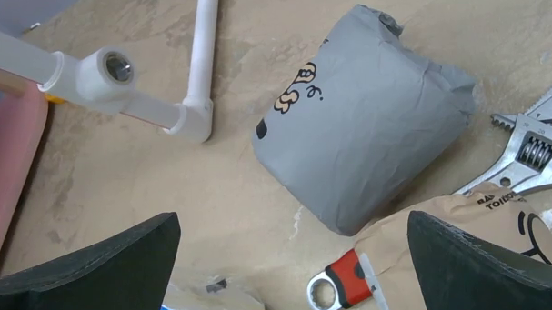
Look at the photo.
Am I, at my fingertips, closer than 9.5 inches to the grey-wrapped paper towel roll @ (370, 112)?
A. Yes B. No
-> A.
